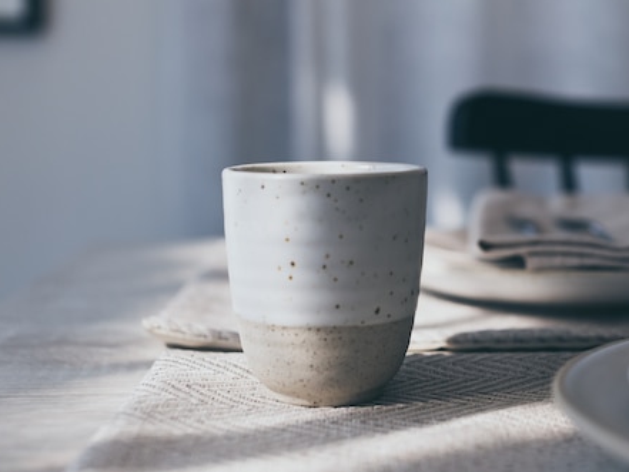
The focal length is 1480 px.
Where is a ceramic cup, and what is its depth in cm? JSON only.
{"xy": [325, 273], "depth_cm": 69.2}
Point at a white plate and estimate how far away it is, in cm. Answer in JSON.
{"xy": [581, 283], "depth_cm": 85.8}
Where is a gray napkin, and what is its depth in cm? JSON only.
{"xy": [591, 233], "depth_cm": 105.0}
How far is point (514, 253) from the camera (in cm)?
88.9
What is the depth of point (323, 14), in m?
2.017
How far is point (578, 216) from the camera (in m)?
1.088
